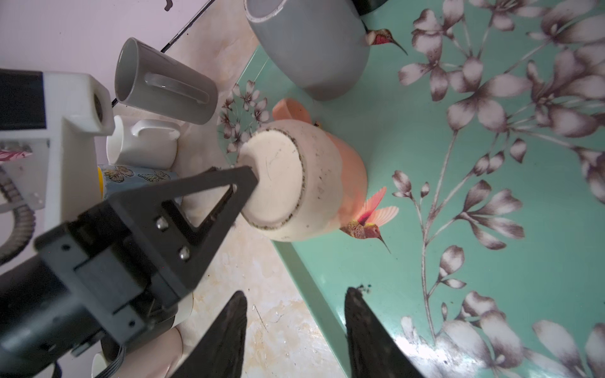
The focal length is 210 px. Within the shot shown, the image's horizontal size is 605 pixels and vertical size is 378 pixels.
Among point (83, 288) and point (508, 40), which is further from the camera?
point (508, 40)

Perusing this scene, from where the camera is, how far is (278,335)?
0.256 meters

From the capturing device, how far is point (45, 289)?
4.16 inches

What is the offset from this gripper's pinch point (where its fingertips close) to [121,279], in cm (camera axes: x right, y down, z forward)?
(-8.1, -0.6, 0.7)

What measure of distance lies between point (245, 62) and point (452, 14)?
0.251 m

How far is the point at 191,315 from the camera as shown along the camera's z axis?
0.357 metres

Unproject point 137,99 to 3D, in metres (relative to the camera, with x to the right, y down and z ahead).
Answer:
(-0.201, -0.097, 0.274)

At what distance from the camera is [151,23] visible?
17.78 inches

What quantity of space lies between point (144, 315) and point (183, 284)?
20 mm

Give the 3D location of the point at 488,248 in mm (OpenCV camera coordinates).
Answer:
(139, 46, 151)

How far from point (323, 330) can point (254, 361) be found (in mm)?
135

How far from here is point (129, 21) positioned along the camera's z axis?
44.6cm

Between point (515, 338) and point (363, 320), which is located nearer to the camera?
point (363, 320)

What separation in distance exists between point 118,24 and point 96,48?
0.348ft

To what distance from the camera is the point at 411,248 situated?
178mm

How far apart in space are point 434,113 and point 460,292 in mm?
131

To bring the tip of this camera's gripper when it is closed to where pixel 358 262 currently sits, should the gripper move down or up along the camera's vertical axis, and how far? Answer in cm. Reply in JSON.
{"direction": "down", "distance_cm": 2.4}

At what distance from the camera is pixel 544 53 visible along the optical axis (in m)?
0.141

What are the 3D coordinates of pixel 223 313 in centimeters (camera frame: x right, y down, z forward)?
(-2.6, 4.6, 7.9)

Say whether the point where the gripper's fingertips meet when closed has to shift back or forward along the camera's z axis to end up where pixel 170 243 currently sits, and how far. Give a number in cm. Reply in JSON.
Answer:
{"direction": "forward", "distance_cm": 2.3}

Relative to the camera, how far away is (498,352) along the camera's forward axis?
145 millimetres

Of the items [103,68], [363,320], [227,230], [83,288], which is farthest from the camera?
[103,68]

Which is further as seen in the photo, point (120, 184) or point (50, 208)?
point (120, 184)

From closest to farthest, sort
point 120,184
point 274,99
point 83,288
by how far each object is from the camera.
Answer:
point 83,288, point 274,99, point 120,184

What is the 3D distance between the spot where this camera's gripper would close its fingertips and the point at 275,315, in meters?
0.197

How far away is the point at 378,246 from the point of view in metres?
0.192

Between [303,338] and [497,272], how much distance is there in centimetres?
19.0
